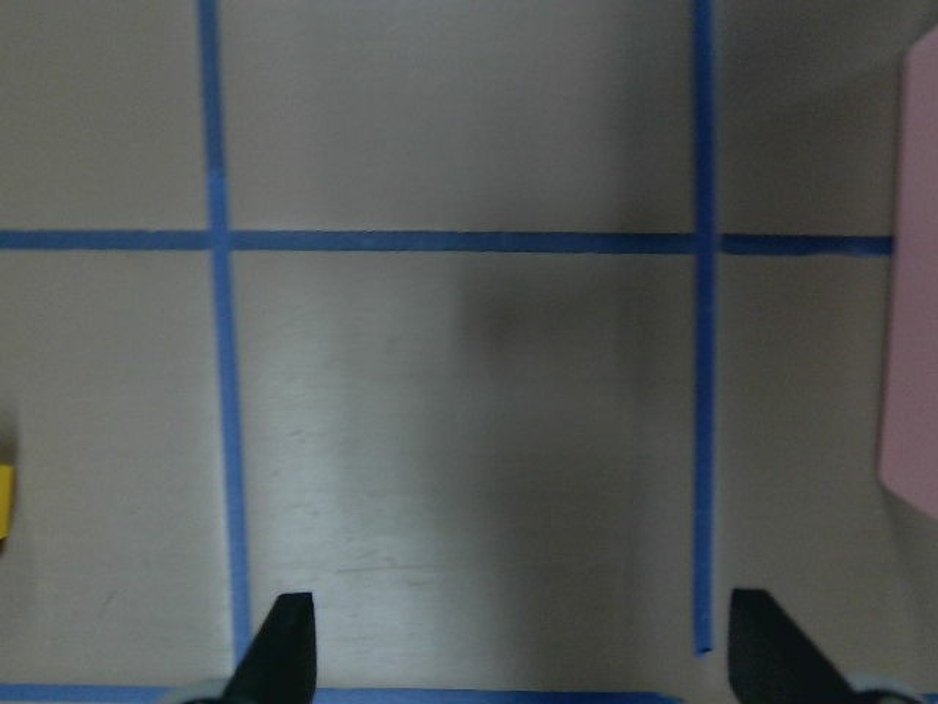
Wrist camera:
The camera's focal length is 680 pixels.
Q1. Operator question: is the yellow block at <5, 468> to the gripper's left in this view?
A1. Yes

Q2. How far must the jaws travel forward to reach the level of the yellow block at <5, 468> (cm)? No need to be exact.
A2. 18

